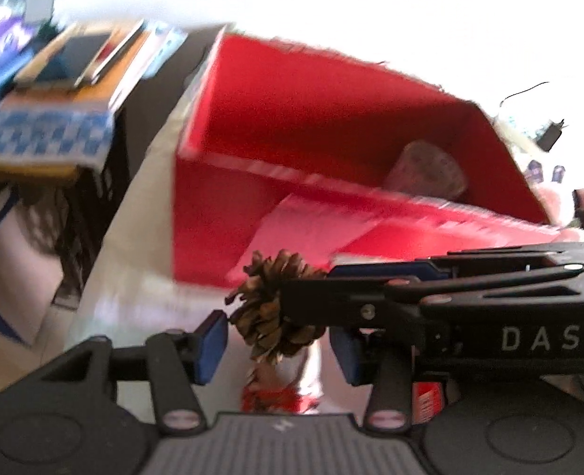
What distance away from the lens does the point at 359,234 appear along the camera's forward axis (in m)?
0.216

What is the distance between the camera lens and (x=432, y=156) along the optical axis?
0.387 metres

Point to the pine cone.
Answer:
(271, 310)

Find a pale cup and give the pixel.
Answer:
[426, 168]

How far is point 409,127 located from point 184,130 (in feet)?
0.917

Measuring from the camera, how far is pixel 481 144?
336mm

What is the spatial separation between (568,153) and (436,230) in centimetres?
99.7

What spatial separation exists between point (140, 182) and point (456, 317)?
0.316m

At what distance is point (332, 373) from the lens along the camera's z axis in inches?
10.00

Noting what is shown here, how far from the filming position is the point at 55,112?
1.133 feet

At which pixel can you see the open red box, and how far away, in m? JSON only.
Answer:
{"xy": [228, 201], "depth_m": 0.191}

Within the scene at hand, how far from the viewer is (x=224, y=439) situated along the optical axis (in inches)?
2.17

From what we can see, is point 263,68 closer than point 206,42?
Yes

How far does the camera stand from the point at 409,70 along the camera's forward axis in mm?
683

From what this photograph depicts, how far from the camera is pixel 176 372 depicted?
3.07 inches

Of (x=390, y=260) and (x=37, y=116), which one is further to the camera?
(x=37, y=116)

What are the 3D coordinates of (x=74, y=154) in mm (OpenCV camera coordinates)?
(-242, -92, 330)

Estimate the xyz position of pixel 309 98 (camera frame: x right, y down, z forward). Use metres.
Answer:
(0.019, -0.142, 0.341)

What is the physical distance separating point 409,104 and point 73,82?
15.79 inches

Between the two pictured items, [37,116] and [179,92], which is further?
[179,92]
